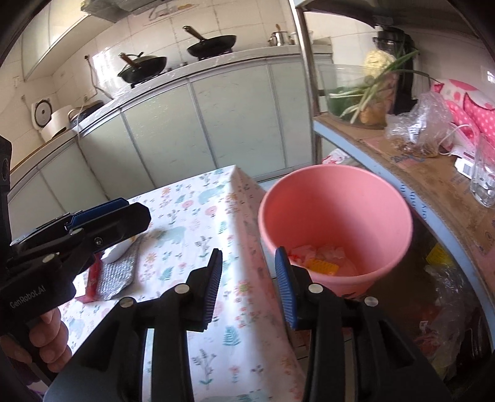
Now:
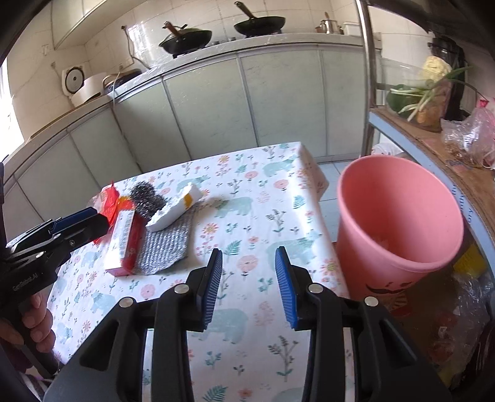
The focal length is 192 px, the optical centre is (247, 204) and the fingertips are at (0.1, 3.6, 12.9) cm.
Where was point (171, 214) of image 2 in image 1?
[121, 247]
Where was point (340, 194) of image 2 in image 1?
[261, 215]
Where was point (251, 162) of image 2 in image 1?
[189, 191]
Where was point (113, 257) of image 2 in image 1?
[80, 286]
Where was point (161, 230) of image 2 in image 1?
[114, 261]
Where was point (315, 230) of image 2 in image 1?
[233, 253]
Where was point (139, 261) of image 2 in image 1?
[99, 289]
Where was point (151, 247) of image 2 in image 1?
[107, 277]
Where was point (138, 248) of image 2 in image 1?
[98, 278]
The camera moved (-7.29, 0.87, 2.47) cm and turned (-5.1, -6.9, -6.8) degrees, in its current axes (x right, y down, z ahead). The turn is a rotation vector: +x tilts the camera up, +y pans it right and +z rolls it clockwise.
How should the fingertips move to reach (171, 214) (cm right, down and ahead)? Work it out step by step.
In image 1: (121, 247)
Lens distortion: too large to triangulate
Depth by eye ≈ 25.8 cm
Right of the camera ≈ -10.9 cm
Down from the camera ≈ 1.6 cm
From the fingertips = (right, down, depth) − fingertips = (-10.9, 1.6, 25.8) − (0.1, 3.6, 12.9) = (-11.0, -2.0, 12.9) cm
Between the fingers? no
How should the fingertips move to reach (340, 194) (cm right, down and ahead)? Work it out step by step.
In image 1: (261, 215)
Lens distortion: too large to triangulate
Depth by eye ≈ 22.9 cm
Right of the camera ≈ 12.1 cm
Down from the camera ≈ -1.2 cm
From the fingertips = (right, down, depth) − fingertips = (12.1, -1.2, 22.9) − (0.1, 3.6, 12.9) = (12.0, -4.8, 10.0) cm
Between the fingers? no
